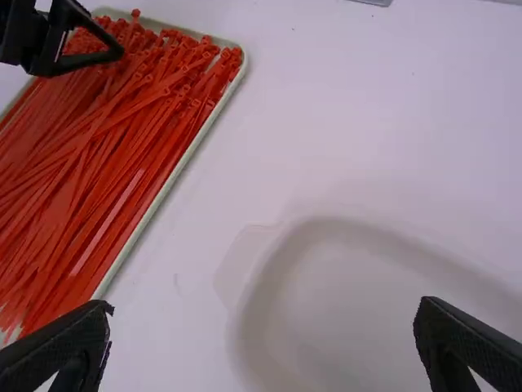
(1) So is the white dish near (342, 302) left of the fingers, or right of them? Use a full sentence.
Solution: Measured against the claw, the white dish near (342, 302) lies right.
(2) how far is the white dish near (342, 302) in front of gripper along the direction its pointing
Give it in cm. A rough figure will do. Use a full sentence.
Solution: For the fingertips to be even with the white dish near (342, 302), the arm must advance 11 cm.
